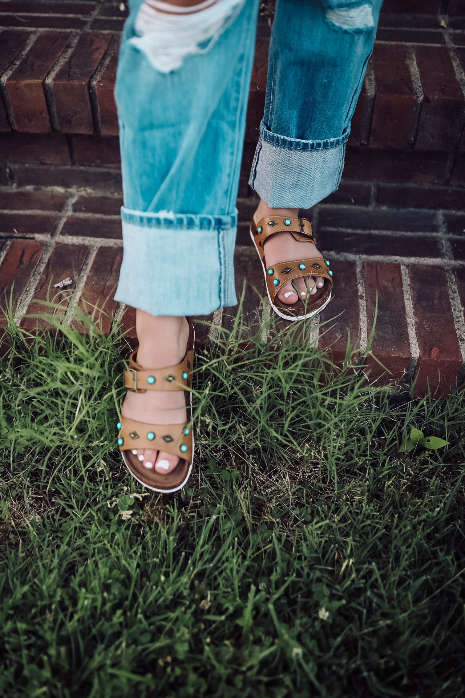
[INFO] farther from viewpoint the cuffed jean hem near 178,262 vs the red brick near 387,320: the red brick
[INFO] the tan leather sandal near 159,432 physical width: 10.1 centimetres
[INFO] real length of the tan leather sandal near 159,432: 24.7 centimetres
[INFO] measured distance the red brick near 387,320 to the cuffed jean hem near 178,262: 40.8 centimetres
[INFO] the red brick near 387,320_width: 6.2 centimetres
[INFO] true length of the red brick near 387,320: 19.3 centimetres
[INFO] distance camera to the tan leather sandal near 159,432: 90.9 centimetres
